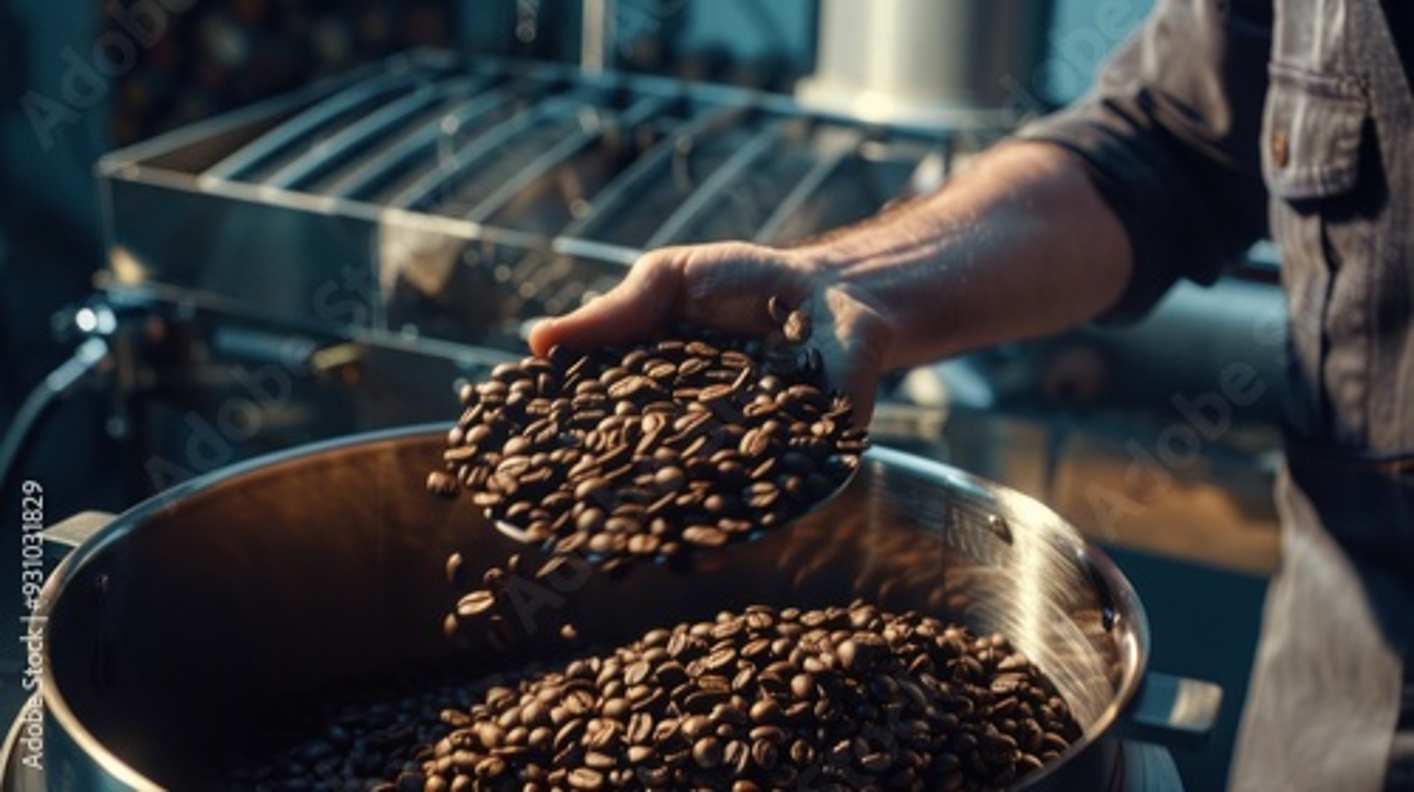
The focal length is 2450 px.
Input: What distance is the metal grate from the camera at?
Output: The metal grate appears at a camera distance of 1.40 m.
